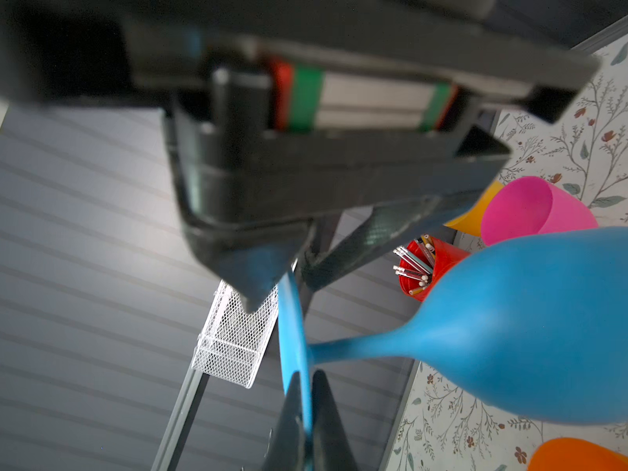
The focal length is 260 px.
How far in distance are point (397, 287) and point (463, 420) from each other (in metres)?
0.258

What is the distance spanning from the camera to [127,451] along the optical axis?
53.3cm

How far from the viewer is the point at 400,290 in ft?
2.074

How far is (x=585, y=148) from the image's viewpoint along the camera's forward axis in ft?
1.368

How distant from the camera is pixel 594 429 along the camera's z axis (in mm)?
303

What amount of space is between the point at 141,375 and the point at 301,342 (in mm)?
619

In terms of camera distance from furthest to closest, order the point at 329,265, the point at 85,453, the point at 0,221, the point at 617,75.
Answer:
the point at 85,453 > the point at 0,221 > the point at 617,75 > the point at 329,265

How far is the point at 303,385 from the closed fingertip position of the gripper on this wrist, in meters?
0.019

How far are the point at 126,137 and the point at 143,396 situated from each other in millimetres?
491

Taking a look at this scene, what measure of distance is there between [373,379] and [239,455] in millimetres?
336

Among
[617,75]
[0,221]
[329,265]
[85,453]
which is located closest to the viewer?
[329,265]

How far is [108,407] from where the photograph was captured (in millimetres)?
525

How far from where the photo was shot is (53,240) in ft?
1.629

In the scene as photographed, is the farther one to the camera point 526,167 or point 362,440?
point 362,440

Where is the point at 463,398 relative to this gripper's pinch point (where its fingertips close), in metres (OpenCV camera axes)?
(0.263, 0.215, 0.372)

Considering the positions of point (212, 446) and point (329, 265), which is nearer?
point (329, 265)

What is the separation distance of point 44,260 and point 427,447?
2.632 ft

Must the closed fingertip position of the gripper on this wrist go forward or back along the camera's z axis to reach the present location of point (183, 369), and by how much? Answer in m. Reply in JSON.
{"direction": "forward", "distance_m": 0.455}

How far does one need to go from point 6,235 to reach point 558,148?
1.003 m

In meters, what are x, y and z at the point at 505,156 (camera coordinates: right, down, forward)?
(0.045, -0.018, 0.064)

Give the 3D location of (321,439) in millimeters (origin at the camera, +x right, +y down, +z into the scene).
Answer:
(2, 47, 65)

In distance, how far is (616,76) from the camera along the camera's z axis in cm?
40.7

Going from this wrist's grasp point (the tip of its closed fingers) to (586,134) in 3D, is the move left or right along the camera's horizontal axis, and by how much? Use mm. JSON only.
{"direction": "right", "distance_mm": 427}

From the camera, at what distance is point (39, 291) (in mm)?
496

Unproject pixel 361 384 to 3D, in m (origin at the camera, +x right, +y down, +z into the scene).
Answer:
(0.110, 0.325, 0.621)

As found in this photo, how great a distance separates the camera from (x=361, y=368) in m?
0.620

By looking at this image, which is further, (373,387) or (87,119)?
(373,387)
